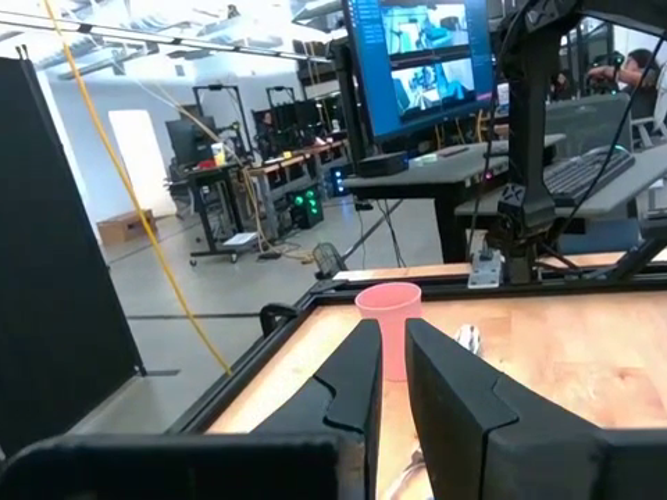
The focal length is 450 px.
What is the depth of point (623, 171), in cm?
105.2
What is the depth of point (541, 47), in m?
0.58
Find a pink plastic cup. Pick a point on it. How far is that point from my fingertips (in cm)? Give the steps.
Where the fingertips would meet: pixel (386, 333), depth ~ 11.0 cm
Pink plastic cup: pixel (402, 297), depth ~ 58.5 cm
Forward = object depth - fingertip depth = 58.5 - 11.0 = 47.5 cm
Right of the fingertips ~ 6.4 cm
Down from the fingertips ~ 3.7 cm
Total distance = sqrt(forward**2 + right**2 + down**2) = sqrt(47.5**2 + 6.4**2 + 3.7**2) = 48.1 cm
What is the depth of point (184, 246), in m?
5.41
